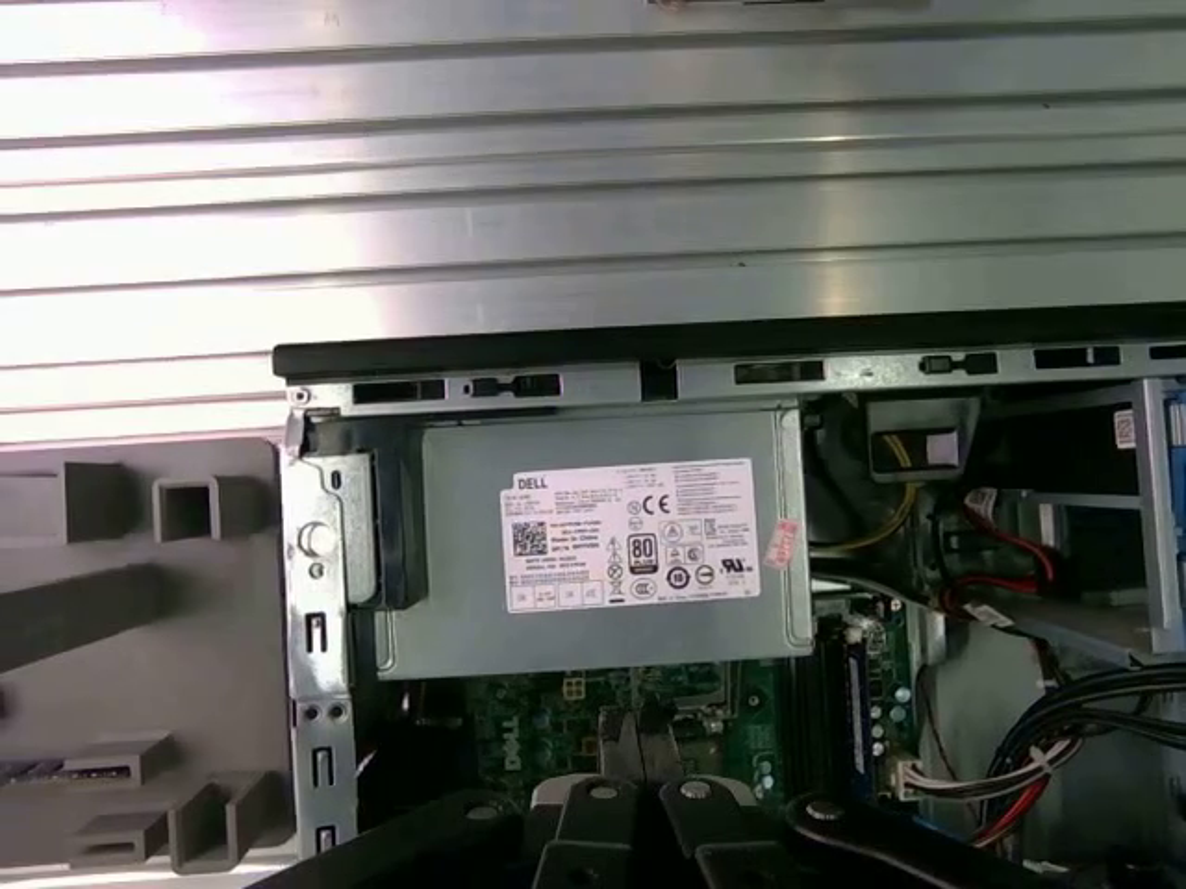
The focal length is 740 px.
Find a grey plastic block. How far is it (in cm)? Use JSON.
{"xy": [76, 504], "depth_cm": 34.0}
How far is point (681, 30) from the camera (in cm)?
39.0
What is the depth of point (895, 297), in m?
0.388
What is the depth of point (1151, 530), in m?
0.225
